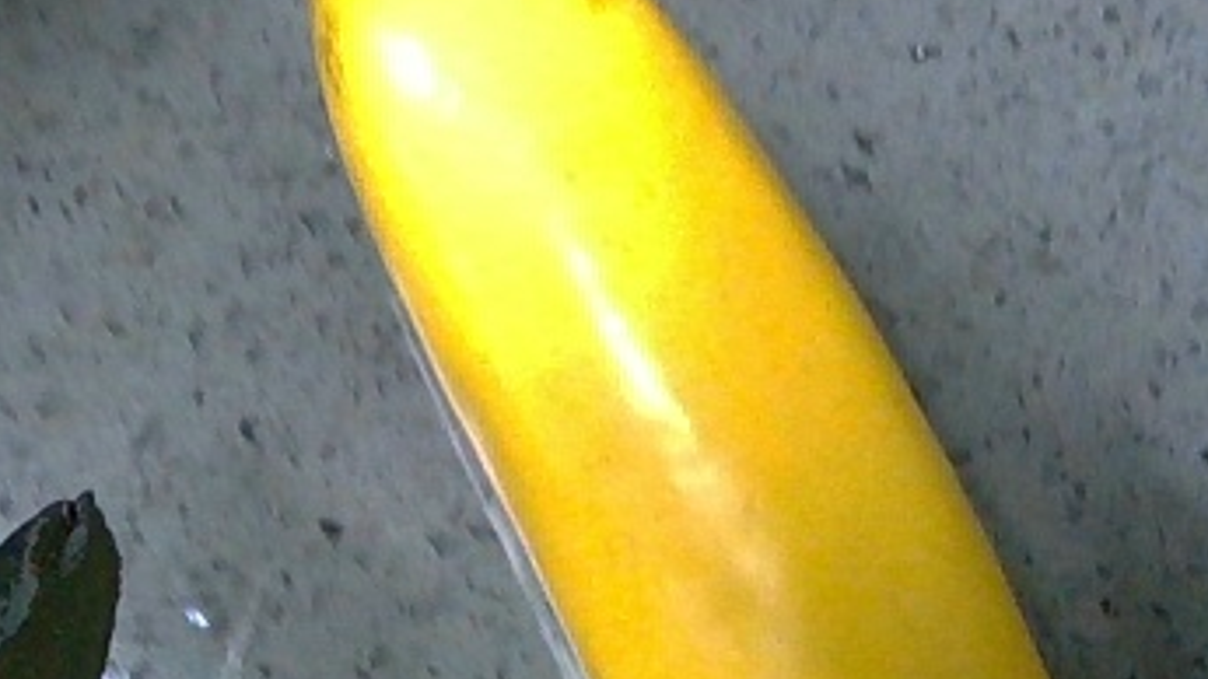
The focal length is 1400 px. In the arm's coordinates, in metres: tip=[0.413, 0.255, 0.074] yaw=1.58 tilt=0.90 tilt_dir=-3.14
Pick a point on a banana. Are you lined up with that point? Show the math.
Banana: pixel (688, 414)
Going straight down, the gripper lands at: (616, 552)
Offset right in the image ≈ 0.005 m
Offset up in the image ≈ 0.011 m
Image right, in the arm's axes = (cos(yaw), sin(yaw)) = (cos(1.58), sin(1.58)) = (-0.009, 1.000)
Image up, in the arm's axes = (-sin(yaw), cos(yaw)) = (-1.000, -0.009)
Move = offset right · image right + offset up · image up = 0.005 · (-0.009, 1.000) + 0.011 · (-1.000, -0.009) = (-0.011, 0.005) m
Goal = tip + move = (0.413, 0.255) + (-0.011, 0.005) = (0.402, 0.260) m
Length of the move = √((-0.011)² + 0.005²) = 0.012 m
Lined up (within 0.02 m)? 0.012 < 0.02, so yes
